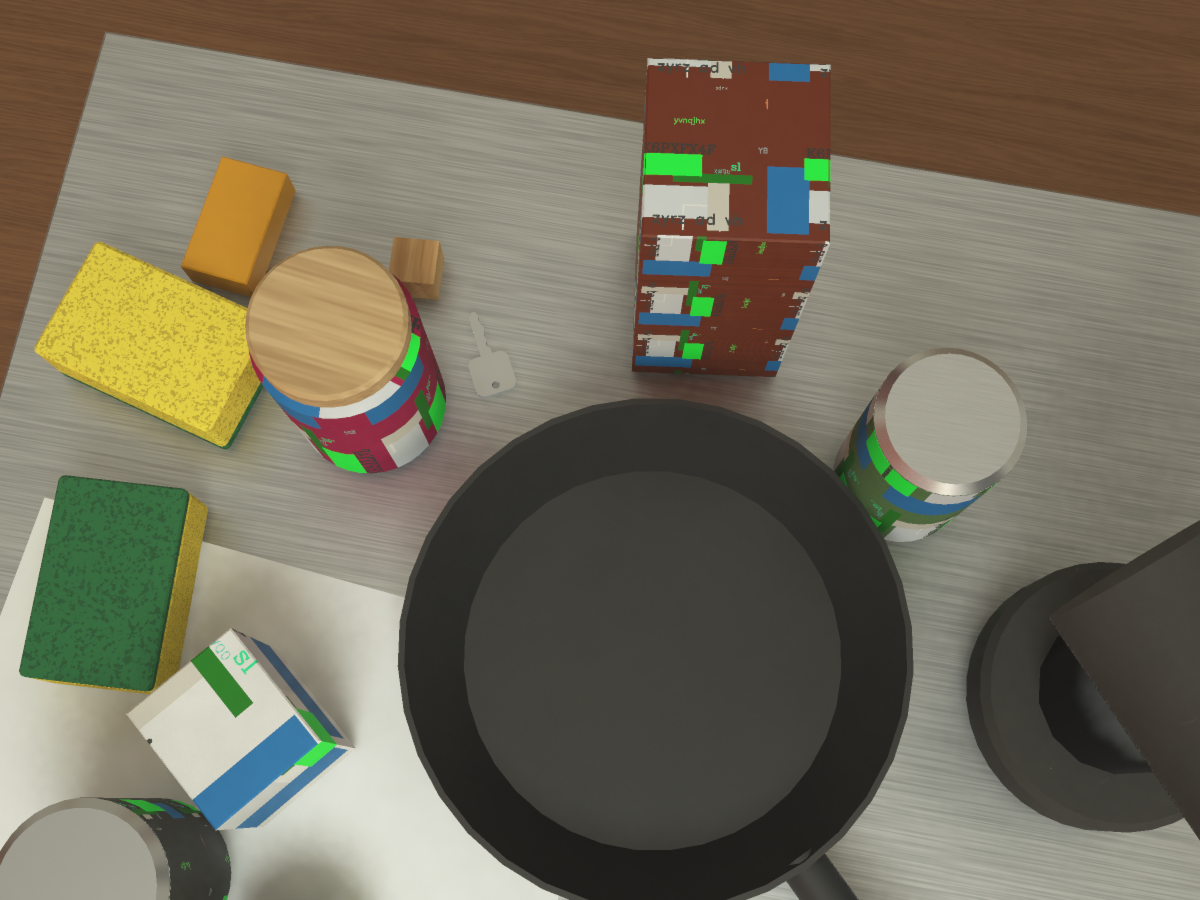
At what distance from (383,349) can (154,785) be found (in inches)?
10.06

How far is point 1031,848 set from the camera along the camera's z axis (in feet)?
2.289

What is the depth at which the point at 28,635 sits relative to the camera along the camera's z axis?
68.1 cm

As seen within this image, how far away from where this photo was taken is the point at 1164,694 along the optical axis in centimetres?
52.3

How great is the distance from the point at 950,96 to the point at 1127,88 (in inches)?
8.35

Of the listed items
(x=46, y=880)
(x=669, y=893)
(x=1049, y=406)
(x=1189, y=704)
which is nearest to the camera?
(x=1189, y=704)

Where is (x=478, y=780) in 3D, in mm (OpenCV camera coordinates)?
(-57, 156, 684)

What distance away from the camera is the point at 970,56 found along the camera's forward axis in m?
1.742

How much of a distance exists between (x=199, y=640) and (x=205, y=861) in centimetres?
11.7

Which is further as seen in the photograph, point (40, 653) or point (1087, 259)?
point (1087, 259)

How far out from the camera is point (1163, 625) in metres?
0.517

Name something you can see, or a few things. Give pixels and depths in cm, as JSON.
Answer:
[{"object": "box", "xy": [240, 732], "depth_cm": 62.0}, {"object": "key", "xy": [489, 365], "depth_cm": 75.1}]

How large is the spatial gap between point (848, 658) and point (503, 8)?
4.099ft

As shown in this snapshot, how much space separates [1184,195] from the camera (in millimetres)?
1700

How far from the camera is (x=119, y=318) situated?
718 millimetres

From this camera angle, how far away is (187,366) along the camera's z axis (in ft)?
2.337

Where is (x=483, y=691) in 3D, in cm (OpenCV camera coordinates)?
(-5.7, 11.8, 71.1)

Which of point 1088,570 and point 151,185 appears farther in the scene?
point 151,185
